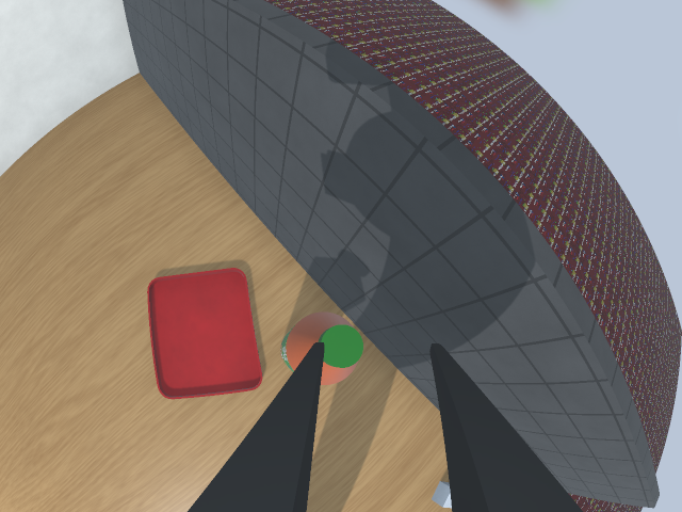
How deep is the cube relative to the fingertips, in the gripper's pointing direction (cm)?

5.5 centimetres

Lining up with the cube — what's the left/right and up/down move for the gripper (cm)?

Right: 14.1 centimetres, then down: 39.7 centimetres

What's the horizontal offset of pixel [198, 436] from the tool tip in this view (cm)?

Left: 20.8 centimetres

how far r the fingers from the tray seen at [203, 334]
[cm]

32.0 centimetres

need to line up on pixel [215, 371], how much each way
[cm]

Left: 18.7 centimetres, then down: 20.5 centimetres

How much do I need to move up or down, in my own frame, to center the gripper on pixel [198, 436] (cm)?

Down: 26.9 centimetres

